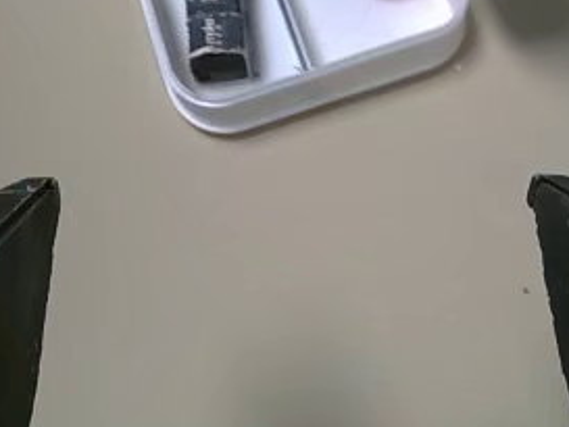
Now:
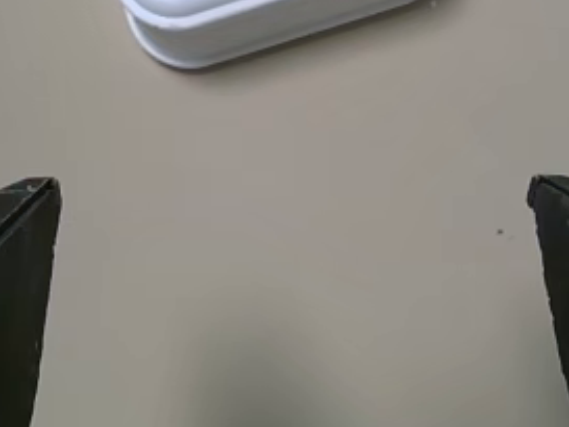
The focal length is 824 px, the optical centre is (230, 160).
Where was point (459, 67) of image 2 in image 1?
[488, 128]
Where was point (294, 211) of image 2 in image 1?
[329, 268]
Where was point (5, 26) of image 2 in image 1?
[58, 93]
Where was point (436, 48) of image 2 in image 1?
[465, 110]
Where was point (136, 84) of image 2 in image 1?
[180, 147]
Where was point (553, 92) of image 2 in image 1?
out of view
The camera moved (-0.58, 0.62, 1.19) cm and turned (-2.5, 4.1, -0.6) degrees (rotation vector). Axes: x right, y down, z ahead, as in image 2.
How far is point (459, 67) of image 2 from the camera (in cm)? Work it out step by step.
Match in image 1: (488, 128)
Lens distortion: small
Corrected for the turn = (488, 128) rotated by (2.5, -4.1, 0.6) degrees = (426, 95)
Parallax in x = 426 − 459 = -33 px
Pixels from centre = 426 − 230 = 196 px
Depth = (focal length × move right − pixels from centre × move ahead) / parallax = (824 × (-0.58) − 196 × 1.19) / (-33) = (-477.92 − 233.24) / (-33) = -711.16 / (-33) = 21.6 cm
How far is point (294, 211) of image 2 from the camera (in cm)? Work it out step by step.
Match in image 1: (329, 268)
Lens distortion: small
Corrected for the turn = (329, 268) rotated by (2.5, -4.1, 0.6) degrees = (268, 232)
Parallax in x = 268 − 294 = -26 px
Pixels from centre = 268 − 230 = 38 px
Depth = (focal length × move right − pixels from centre × move ahead) / parallax = (824 × (-0.58) − 38 × 1.19) / (-26) = (-477.92 − 45.22) / (-26) = -523.14 / (-26) = 20.1 cm
